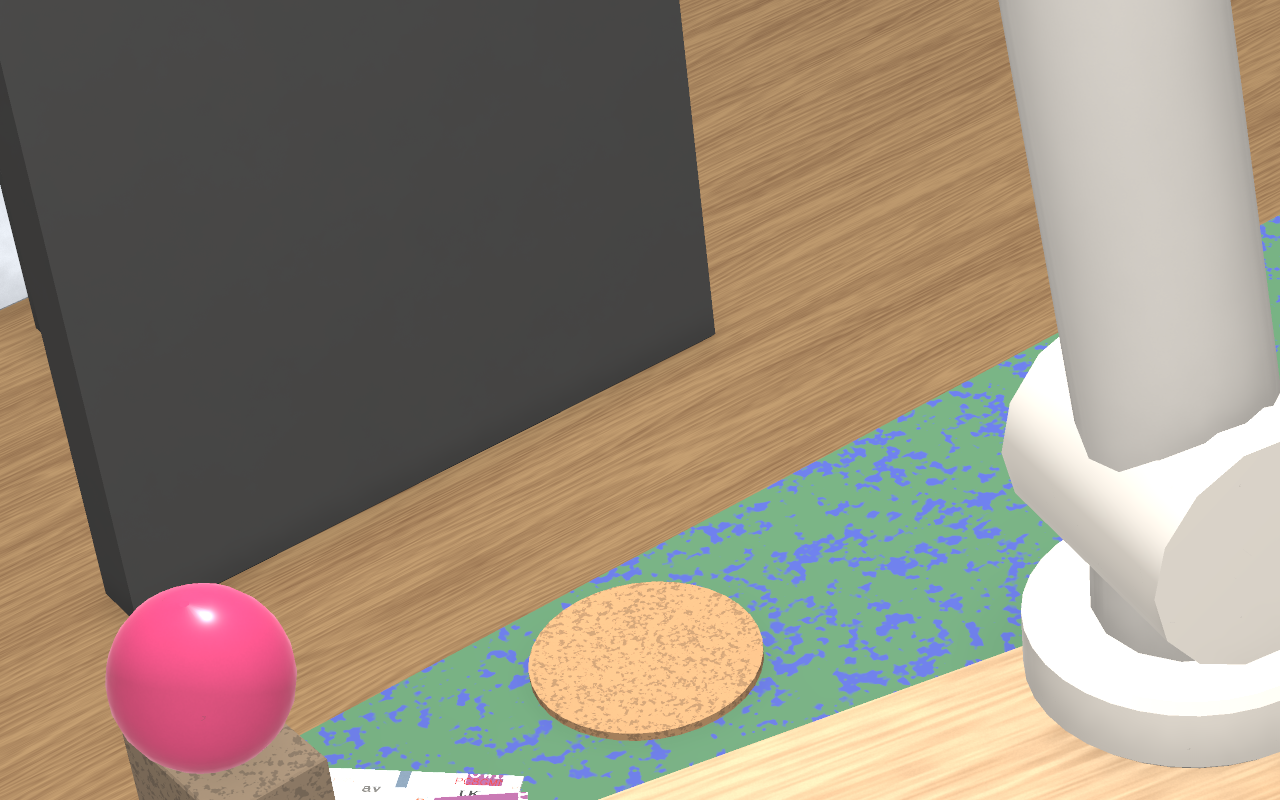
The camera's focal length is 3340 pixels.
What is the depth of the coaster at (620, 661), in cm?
144.2
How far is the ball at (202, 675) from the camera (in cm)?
114.9
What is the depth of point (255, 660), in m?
1.150
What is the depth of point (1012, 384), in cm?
157.0
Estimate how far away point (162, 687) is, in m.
1.142
